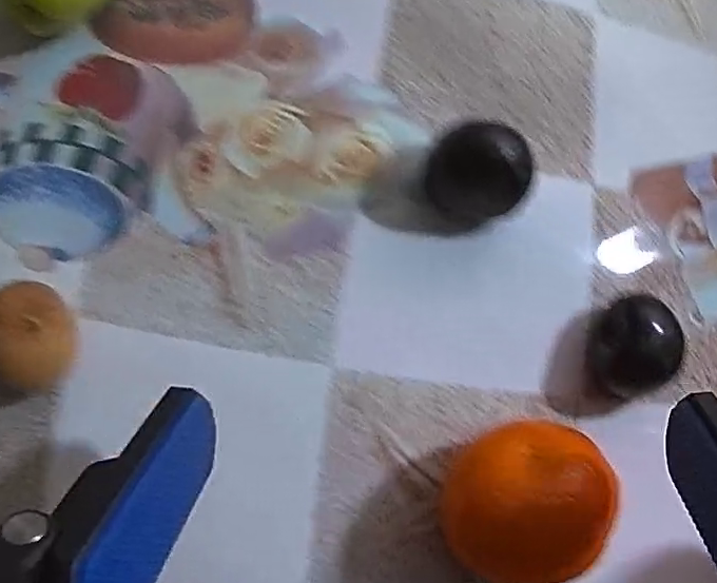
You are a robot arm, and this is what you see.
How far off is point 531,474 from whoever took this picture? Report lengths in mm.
It's 127 millimeters away.

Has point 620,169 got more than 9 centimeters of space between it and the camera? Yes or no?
yes

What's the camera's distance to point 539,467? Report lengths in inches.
Around 5.0 inches.

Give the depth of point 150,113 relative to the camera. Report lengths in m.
The camera is 0.167 meters from point 150,113.

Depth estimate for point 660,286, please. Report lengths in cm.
The depth is 17.3 centimeters.

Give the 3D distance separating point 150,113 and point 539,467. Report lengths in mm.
Estimated: 133 millimeters.

